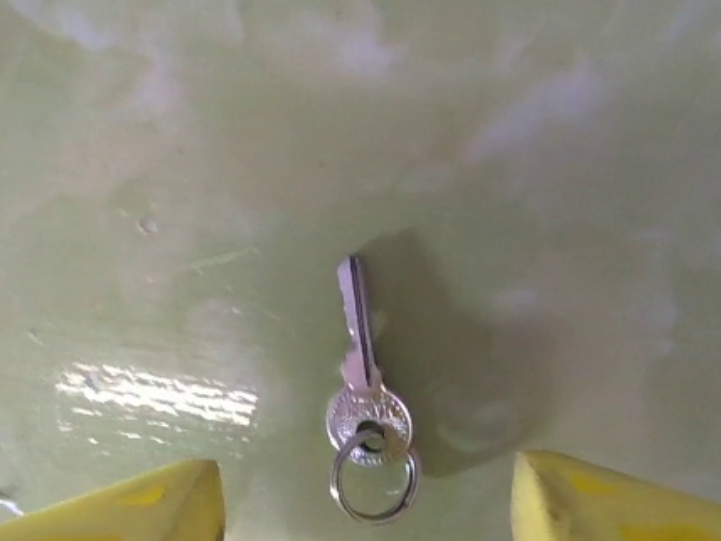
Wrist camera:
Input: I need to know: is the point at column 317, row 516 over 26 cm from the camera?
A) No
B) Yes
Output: A) No
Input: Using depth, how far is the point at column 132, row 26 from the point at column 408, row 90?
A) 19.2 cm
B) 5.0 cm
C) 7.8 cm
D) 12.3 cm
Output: B) 5.0 cm
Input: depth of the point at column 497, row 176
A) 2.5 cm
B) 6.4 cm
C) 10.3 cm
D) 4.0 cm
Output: C) 10.3 cm
